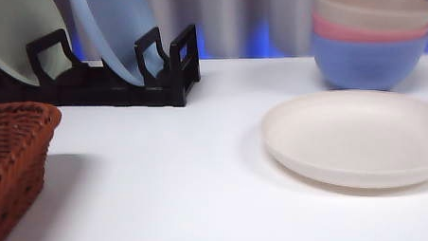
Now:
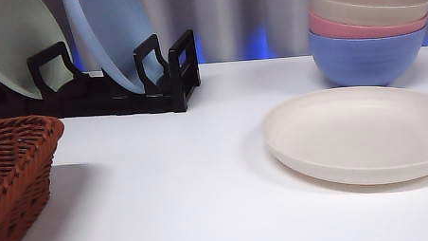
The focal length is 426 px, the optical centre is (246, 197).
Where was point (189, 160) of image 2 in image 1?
[187, 156]
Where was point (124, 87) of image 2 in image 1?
[123, 79]
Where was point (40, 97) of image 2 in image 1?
[37, 84]
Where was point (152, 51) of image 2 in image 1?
[154, 44]
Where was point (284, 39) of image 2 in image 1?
[287, 39]
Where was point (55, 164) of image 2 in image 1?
[50, 153]
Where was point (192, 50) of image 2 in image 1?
[194, 45]
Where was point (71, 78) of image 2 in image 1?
[70, 66]
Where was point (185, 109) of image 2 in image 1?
[184, 104]
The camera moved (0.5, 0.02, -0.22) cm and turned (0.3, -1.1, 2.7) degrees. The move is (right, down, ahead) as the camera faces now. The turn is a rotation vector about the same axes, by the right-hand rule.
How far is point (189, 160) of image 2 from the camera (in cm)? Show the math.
Same point in image 1: (187, 156)
Lens distortion: small
With the camera's turn undone = (187, 156) rotated by (-0.3, 1.1, -2.7) degrees = (194, 161)
Disparity in x = 194 - 189 = 5 px, too small to triangulate
Estimated depth ≈ 43.9 cm
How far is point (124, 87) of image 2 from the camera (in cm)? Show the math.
Same point in image 1: (123, 79)
Lens distortion: small
With the camera's turn undone = (123, 79) rotated by (-0.3, 1.1, -2.7) degrees = (127, 88)
Disparity in x = 127 - 124 = 3 px, too small to triangulate
Estimated depth ≈ 53.5 cm
